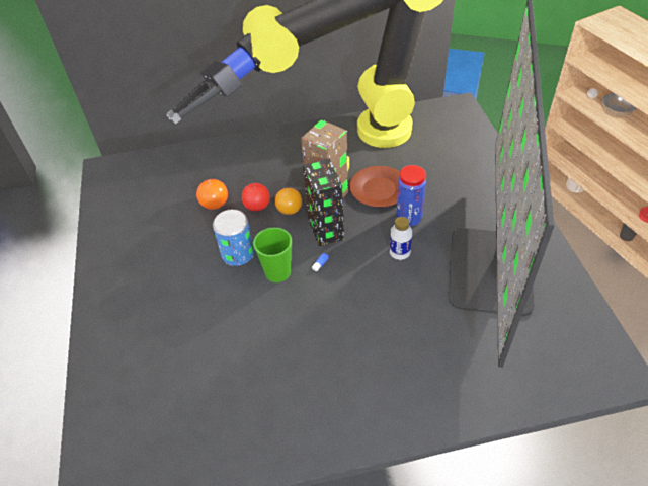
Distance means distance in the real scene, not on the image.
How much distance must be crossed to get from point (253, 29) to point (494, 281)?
0.786m

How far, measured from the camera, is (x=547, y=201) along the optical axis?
2.531 ft

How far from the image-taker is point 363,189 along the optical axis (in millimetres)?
1453

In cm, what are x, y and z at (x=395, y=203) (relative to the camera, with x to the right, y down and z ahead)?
(16.8, -9.4, 140.5)

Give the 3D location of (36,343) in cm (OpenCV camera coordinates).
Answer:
(-109.9, 38.6, 228.3)

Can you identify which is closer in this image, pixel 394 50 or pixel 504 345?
pixel 504 345

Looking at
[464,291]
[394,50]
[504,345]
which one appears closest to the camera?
[504,345]

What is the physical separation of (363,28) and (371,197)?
58.3 cm

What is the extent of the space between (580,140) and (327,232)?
5.152 feet

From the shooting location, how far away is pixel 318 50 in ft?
5.703

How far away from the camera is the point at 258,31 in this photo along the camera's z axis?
53.54 inches

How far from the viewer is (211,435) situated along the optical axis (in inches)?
42.09

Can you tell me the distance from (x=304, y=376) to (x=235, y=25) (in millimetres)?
1001

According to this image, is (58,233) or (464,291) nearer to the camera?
(464,291)

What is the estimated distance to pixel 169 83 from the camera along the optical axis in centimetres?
171.6

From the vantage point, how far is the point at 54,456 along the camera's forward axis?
199.0 centimetres

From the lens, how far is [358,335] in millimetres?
1190

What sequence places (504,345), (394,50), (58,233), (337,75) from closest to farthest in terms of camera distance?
1. (504,345)
2. (394,50)
3. (337,75)
4. (58,233)

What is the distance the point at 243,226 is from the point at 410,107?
54.5cm

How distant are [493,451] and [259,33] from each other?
1.461m

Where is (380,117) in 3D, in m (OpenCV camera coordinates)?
(0.140, -0.311, 1.485)

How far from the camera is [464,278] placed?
4.123 feet

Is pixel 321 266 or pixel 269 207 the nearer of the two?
pixel 321 266
